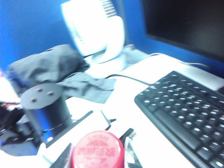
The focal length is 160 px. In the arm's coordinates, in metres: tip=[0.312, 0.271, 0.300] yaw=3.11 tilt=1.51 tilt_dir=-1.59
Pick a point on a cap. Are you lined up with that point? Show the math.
Cap: pixel (97, 153)
Where the gripper would land if lowered vertically: (99, 145)
Error right in the picture ~ 0.000 m
Error up in the picture ~ -0.005 m
Picture right, in the arm's axes = (cos(yaw), sin(yaw)) = (cos(3.11), sin(3.11)) = (-1.000, 0.032)
Picture up, in the arm's axes = (-sin(yaw), cos(yaw)) = (-0.032, -1.000)
Move = error right * picture right + error up * picture up = 0.000 * (-1.000, 0.032) + (-0.005) * (-0.032, -1.000) = (0.000, 0.005) m
New position = tip + move = (0.312, 0.271) + (0.000, 0.005) = (0.312, 0.276) m
Distance to move = sqrt(0.000**2 + 0.005**2) = 0.005 m
Lined up (within 0.02 m)? 0.005 < 0.02, so yes
